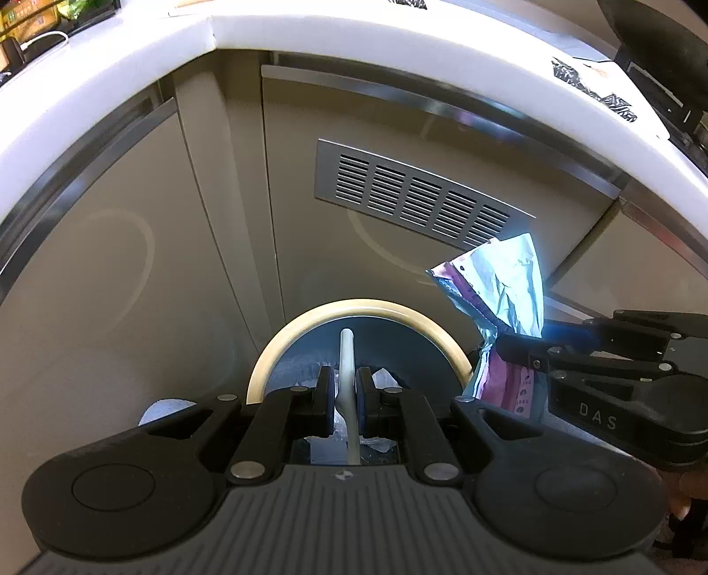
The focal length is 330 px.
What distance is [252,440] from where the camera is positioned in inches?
2.76

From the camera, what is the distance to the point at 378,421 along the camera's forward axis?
0.321ft

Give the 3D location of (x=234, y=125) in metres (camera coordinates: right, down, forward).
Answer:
(-0.130, -0.191, 0.321)

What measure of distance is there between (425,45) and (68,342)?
0.36 metres

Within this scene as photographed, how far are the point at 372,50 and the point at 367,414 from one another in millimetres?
239

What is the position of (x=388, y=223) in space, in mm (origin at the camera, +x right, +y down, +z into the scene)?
(45, -86, 380)

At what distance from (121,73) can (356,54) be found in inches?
6.85

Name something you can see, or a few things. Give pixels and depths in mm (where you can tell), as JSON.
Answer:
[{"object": "metal vent grille", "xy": [421, 199], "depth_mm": 332}, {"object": "wrapper", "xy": [500, 283], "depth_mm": 201}, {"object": "round bin", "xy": [283, 340]}]

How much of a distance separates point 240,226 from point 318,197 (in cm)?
14.1

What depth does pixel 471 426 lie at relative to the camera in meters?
0.08

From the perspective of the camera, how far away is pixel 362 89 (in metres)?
0.25

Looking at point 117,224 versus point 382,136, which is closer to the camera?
point 117,224

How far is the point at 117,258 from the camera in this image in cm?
23.6

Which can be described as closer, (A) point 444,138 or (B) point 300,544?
(B) point 300,544

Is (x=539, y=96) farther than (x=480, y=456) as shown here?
Yes

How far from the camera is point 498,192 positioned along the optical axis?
0.29 meters

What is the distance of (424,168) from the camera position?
11.73 inches

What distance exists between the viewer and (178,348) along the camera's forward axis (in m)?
0.39
